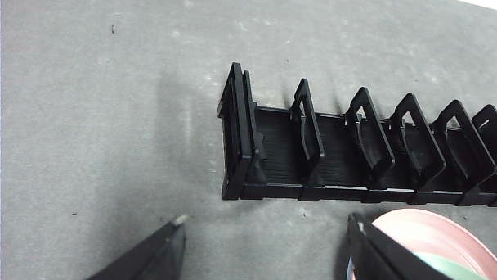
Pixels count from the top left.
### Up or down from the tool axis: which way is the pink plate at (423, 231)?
down

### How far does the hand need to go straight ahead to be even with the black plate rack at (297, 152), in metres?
0.294m

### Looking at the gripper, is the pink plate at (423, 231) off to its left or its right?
right

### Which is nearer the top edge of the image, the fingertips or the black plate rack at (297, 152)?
the black plate rack at (297, 152)

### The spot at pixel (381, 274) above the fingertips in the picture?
no

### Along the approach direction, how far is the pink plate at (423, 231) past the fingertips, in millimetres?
241mm

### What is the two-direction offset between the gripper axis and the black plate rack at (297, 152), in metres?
right by 0.033m; down by 0.097m

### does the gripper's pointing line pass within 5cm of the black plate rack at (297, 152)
no

